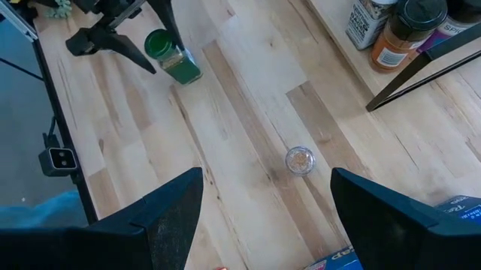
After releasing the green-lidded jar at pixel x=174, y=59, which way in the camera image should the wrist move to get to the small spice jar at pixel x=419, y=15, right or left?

right

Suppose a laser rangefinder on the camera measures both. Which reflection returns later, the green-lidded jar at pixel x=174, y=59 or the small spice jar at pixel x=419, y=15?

the green-lidded jar

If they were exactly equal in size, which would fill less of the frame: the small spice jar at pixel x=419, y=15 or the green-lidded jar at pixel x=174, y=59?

the green-lidded jar

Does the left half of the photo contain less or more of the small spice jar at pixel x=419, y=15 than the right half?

less

